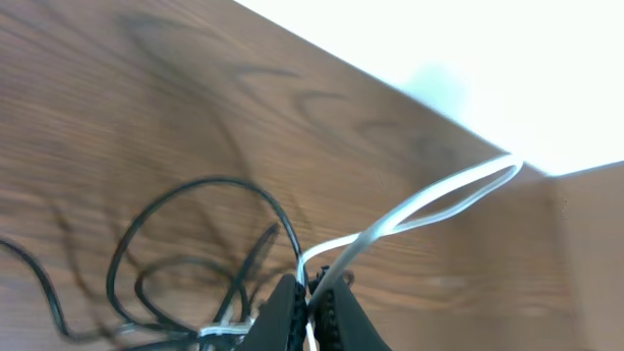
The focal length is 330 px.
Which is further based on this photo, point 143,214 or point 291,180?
point 291,180

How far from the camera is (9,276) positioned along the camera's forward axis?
23.1 cm

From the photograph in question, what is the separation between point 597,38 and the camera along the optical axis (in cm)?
42.8

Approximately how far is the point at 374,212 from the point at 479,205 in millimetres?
292

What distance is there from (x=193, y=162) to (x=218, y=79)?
102 mm

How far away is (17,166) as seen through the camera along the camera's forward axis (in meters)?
0.247

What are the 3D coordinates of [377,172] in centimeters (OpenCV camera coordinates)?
(9.5, -0.4, 48.3)

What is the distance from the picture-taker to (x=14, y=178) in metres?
0.245

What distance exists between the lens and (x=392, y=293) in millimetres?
441

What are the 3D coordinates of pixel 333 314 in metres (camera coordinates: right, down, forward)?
(0.005, 0.030, 0.071)

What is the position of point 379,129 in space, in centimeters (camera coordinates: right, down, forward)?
(10.3, -7.0, 50.8)

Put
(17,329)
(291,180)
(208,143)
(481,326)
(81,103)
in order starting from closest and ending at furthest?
1. (17,329)
2. (81,103)
3. (208,143)
4. (291,180)
5. (481,326)

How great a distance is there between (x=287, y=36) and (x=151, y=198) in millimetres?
280

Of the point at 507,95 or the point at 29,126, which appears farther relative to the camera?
the point at 507,95

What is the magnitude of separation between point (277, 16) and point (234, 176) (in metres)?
0.231

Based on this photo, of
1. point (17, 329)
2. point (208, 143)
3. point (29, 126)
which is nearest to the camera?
point (17, 329)

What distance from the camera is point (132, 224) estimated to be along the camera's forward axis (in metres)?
0.283

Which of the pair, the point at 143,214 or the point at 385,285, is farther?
the point at 385,285

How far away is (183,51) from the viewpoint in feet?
1.149

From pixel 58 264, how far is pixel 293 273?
0.694 feet

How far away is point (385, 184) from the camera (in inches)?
19.08

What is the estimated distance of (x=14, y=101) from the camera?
10.09 inches

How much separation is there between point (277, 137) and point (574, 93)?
50.0 centimetres
